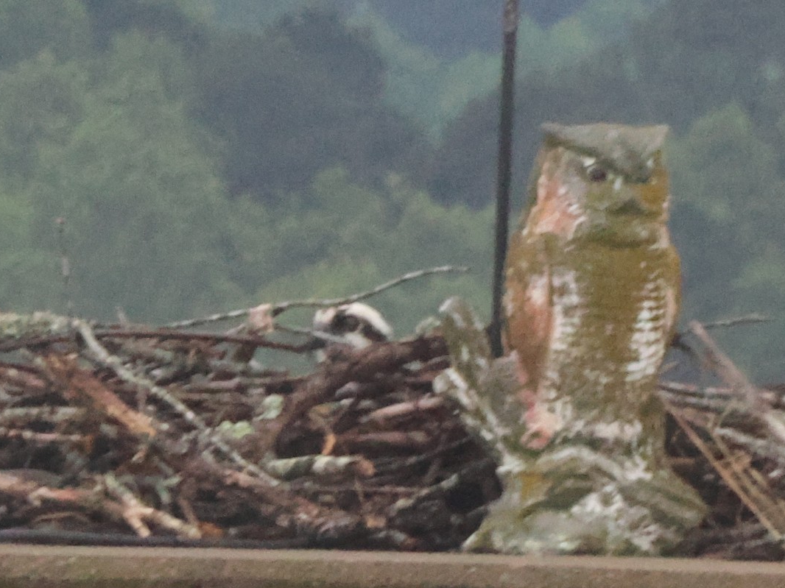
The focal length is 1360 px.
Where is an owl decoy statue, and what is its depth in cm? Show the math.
Location: (582, 357)
Endpoints: (568, 551), (599, 124)
Size in the image = √((599 - 568)² + (551 - 124)²) = 428 px
Physical size ≈ 37.3 cm
Depth = focal length · physical size / size in the image = 1360 · 37.3 / 428 = 118.5 cm
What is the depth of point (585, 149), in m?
1.19
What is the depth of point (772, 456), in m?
1.27
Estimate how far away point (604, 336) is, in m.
1.17
